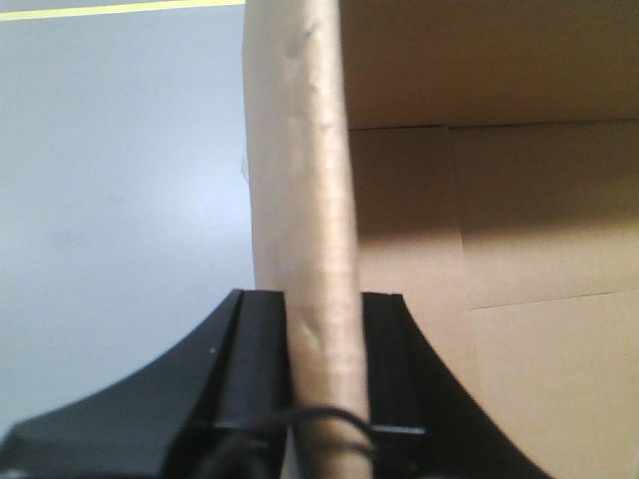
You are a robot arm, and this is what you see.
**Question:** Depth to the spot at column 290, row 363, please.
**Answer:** Somewhere near 9.1cm.

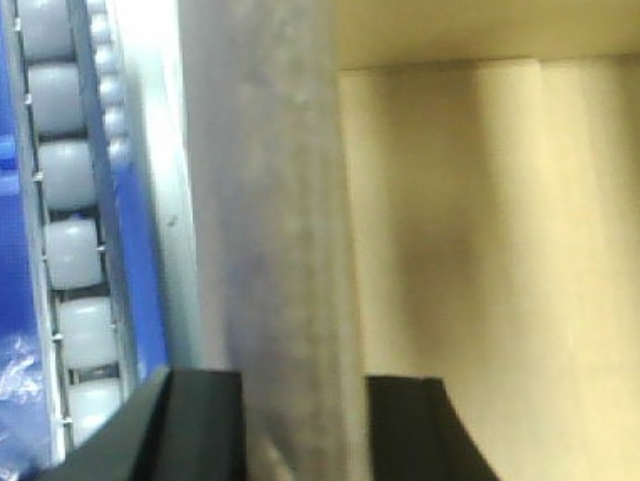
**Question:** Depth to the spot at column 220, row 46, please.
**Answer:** Somewhere near 9.3cm.

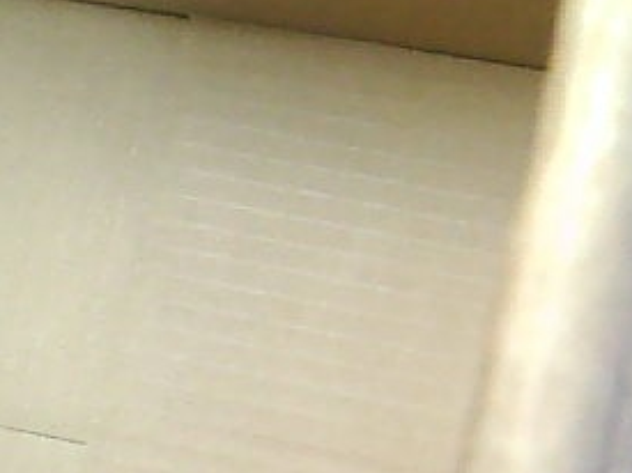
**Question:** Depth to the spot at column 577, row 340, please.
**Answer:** Somewhere near 9.2cm.

